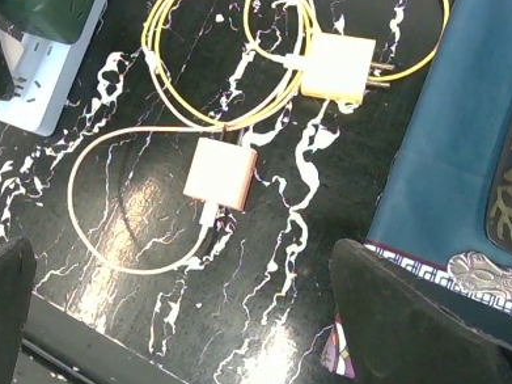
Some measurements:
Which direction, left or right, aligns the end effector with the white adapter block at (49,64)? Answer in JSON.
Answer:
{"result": "left"}
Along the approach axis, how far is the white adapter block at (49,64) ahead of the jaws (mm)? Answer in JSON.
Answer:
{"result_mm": 246}
